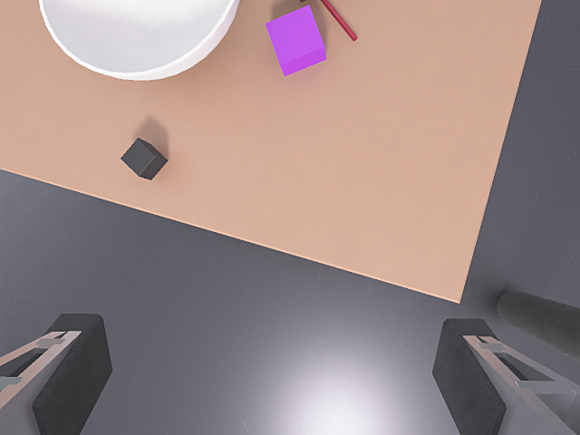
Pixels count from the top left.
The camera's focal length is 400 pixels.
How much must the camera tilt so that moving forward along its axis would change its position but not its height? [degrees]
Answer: roughly 80 deg
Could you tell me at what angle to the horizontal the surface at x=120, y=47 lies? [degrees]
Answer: roughly 39 deg
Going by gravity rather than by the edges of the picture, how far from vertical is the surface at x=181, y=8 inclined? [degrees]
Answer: roughly 90 deg
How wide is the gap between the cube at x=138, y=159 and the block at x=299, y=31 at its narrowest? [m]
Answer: roughly 0.13 m
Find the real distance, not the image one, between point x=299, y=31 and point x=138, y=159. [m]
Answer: roughly 0.18 m
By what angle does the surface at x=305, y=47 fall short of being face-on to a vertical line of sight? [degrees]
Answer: roughly 1 deg
